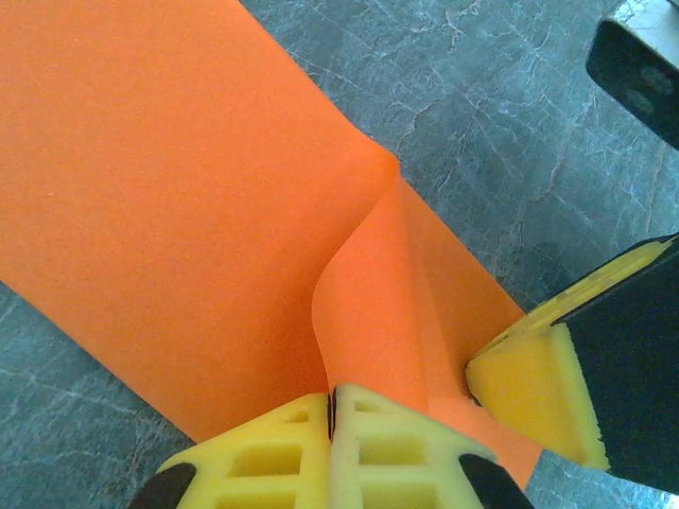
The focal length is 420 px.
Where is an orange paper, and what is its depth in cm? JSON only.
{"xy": [204, 223], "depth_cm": 10.7}
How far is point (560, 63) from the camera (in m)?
0.175
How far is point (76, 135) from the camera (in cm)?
9.9
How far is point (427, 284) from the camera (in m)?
0.129
